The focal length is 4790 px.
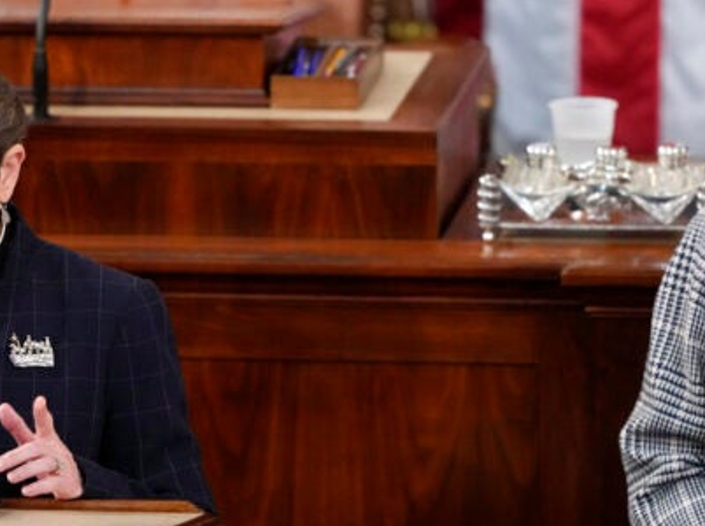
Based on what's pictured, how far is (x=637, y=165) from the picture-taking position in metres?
8.17

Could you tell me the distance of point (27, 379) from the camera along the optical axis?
236 inches

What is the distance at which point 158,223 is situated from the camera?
791 cm

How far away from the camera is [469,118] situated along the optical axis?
360 inches

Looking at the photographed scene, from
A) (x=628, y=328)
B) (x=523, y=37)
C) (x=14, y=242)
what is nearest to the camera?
(x=14, y=242)

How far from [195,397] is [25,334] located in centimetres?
159

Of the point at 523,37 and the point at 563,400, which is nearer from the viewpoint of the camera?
the point at 563,400

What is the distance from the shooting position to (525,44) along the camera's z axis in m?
11.8

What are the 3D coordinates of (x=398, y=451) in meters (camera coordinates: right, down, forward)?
(0.07, 0.30, 7.55)

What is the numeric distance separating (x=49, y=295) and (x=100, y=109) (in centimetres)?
230

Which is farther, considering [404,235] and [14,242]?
[404,235]

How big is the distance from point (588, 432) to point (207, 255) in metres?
0.67

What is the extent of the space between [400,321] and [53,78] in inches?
48.6

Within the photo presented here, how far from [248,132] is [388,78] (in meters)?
1.55

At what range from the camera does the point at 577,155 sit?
859 centimetres

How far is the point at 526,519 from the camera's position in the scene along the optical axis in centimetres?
754

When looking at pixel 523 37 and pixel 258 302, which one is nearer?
pixel 258 302

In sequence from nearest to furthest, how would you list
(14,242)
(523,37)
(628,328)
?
(14,242)
(628,328)
(523,37)

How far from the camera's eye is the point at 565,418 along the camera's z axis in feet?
24.5

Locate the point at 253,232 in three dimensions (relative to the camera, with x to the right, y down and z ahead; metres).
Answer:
(-0.16, -0.05, 7.87)

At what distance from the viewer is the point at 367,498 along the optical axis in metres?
7.58

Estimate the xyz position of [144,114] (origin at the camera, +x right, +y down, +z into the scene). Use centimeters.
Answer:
(-35, -25, 817)

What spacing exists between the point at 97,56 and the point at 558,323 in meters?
1.35
